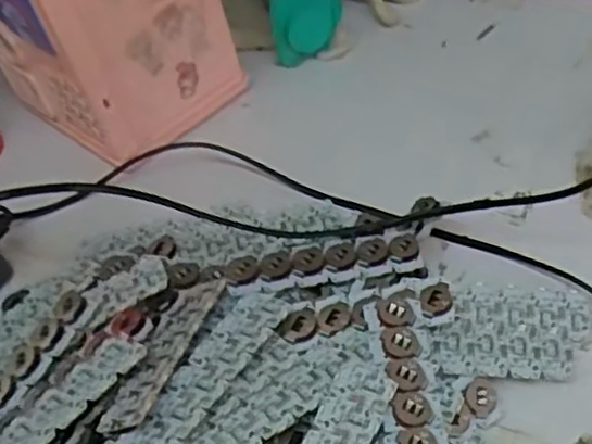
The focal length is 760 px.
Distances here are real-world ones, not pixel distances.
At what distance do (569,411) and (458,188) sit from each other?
0.178m

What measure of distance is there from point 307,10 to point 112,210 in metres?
0.211

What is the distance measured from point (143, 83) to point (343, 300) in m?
0.229

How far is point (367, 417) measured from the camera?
1.149 ft

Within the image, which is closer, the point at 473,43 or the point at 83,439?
the point at 83,439

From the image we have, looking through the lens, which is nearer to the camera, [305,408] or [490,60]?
[305,408]

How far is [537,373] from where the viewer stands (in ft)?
1.253

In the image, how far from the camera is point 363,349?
381mm

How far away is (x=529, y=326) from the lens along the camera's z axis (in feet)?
1.315

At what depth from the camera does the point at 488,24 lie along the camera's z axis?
2.047 feet

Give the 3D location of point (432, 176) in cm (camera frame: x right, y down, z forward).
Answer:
(9.4, -3.1, 50.8)

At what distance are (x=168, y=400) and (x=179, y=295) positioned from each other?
7.6cm

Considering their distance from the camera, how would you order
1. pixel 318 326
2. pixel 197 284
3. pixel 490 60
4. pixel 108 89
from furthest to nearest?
1. pixel 490 60
2. pixel 108 89
3. pixel 197 284
4. pixel 318 326

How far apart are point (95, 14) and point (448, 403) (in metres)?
0.318

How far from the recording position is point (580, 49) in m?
0.582

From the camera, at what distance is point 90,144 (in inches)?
22.42

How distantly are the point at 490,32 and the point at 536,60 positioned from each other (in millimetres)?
53

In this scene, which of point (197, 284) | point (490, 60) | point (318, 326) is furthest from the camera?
point (490, 60)

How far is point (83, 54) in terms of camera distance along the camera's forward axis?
0.507 metres

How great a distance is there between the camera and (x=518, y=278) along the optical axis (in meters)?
0.424

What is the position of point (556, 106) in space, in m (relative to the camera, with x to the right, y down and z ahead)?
(0.192, -0.085, 0.542)

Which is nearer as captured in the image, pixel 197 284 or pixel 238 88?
pixel 197 284

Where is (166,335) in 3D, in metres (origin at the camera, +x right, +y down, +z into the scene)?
(-0.065, 0.060, 0.405)
